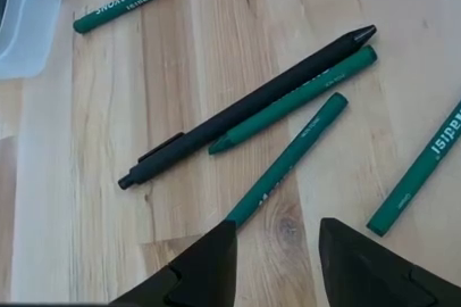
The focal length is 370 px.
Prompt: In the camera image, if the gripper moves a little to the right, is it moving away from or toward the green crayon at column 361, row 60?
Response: toward

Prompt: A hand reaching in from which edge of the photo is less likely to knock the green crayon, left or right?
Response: left

